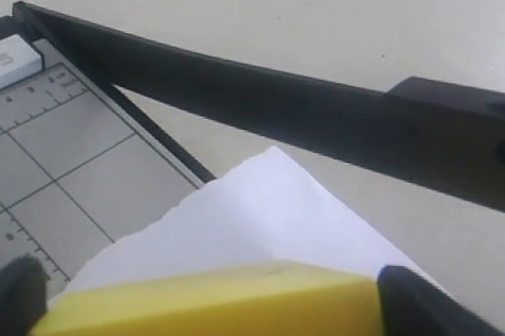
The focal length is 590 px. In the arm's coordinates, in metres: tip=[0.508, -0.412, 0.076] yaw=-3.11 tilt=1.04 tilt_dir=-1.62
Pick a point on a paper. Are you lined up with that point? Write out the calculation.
Paper: pixel (266, 212)
Where the gripper would land if lowered vertically: (212, 306)
Error right in the image ≈ 0.033 m
Error up in the image ≈ 0.075 m
Image right, in the arm's axes = (cos(yaw), sin(yaw)) = (cos(-3.11), sin(-3.11)) = (-1.000, -0.032)
Image up, in the arm's axes = (-sin(yaw), cos(yaw)) = (0.032, -1.000)
Move = error right · image right + error up · image up = 0.033 · (-1.000, -0.032) + 0.075 · (0.032, -1.000) = (-0.031, -0.076) m
Target = tip + move = (0.508, -0.412) + (-0.031, -0.076) = (0.477, -0.488) m
Distance to move = √((-0.031)² + (-0.076)²) = 0.082 m
Lined up (within 0.02 m)? 0.082 ≥ 0.02, so no
